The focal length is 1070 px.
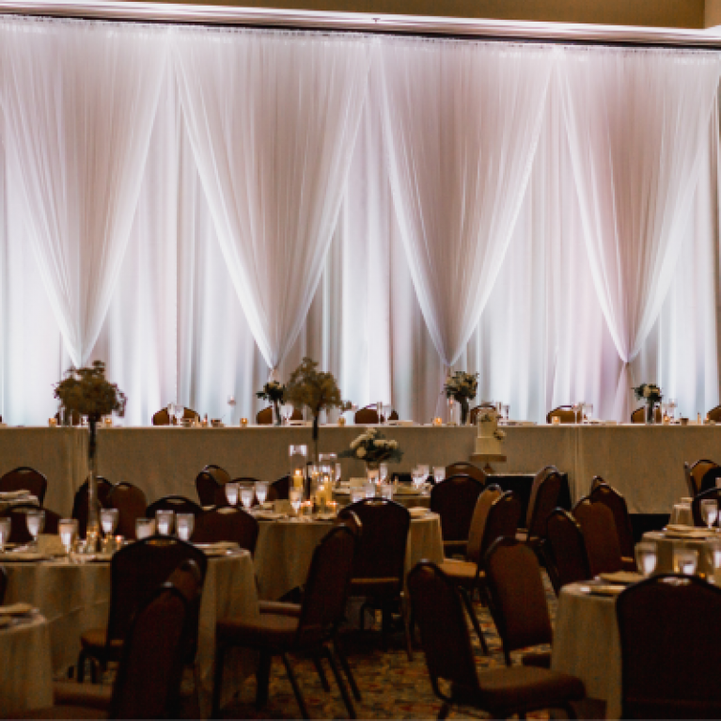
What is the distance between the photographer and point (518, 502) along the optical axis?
6.64m

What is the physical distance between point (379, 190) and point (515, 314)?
2.26 meters

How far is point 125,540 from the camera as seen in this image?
5.36 m

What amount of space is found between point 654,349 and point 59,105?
25.3 feet

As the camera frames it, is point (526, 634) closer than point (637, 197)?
Yes

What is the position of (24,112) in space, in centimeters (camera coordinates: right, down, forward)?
(-374, -277, 1197)

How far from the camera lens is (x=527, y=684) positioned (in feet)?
11.8

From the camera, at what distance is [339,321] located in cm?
1285

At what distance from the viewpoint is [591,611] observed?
371 cm

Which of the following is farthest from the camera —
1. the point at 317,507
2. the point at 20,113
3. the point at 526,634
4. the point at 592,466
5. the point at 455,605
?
the point at 20,113

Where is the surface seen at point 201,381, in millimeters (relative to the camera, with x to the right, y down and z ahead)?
(-1859, 242, 12562)

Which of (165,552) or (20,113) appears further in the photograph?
(20,113)

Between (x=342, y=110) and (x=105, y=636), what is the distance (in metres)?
9.13

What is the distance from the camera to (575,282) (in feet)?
43.9

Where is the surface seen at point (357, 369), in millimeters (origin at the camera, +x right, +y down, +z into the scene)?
(-34, 113, 12883)

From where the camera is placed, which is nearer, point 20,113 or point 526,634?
point 526,634

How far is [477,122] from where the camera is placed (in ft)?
41.8

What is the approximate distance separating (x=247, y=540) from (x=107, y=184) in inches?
303

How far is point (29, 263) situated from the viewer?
12.3 m

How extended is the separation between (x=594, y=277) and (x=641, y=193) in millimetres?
1168

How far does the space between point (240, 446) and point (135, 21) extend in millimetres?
5659

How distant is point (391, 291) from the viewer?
42.7 ft

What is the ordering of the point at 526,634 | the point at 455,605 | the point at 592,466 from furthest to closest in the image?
the point at 592,466 > the point at 526,634 > the point at 455,605
